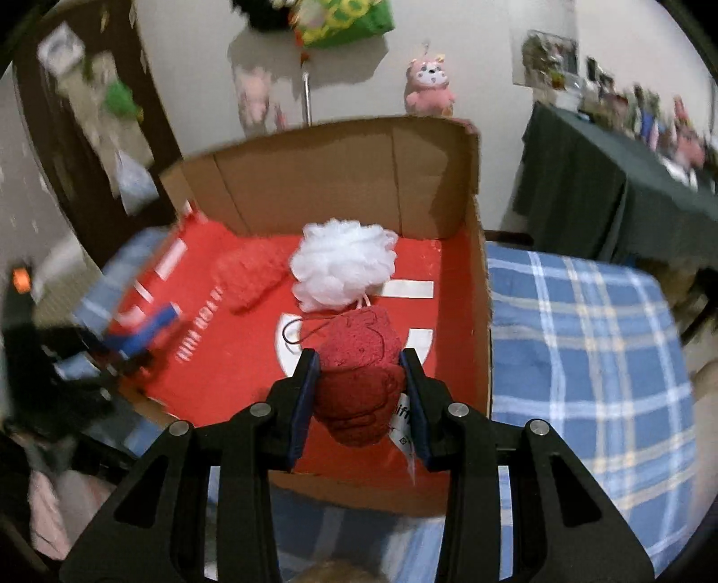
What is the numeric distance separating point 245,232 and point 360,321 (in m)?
0.294

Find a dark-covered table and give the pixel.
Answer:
[628, 189]

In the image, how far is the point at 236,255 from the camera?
0.251 m

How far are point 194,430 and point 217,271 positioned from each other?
216mm

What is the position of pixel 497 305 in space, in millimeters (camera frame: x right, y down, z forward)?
(131, 18, 233)

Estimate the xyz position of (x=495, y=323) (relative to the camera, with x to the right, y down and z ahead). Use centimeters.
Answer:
(12.3, 3.3, 22.1)

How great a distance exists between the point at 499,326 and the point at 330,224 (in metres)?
0.179

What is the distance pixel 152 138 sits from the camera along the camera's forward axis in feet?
3.501

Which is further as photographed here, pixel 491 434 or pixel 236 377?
pixel 236 377

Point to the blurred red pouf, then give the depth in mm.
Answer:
(251, 278), 248 mm

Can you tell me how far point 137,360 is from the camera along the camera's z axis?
0.187m

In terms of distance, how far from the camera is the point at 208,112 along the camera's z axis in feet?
3.592

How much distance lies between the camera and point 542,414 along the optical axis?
0.517 feet

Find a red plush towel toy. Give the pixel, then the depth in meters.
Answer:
(359, 376), 0.099 meters

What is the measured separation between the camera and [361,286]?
214 millimetres

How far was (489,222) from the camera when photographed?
49.04 inches

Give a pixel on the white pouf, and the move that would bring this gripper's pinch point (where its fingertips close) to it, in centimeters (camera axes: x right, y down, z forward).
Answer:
(343, 268), offset (-1.2, -5.0, 8.4)

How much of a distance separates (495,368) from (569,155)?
76.1 cm

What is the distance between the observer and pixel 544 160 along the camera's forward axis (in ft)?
2.436

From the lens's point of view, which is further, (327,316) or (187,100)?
(187,100)

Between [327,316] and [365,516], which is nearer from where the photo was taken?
[365,516]
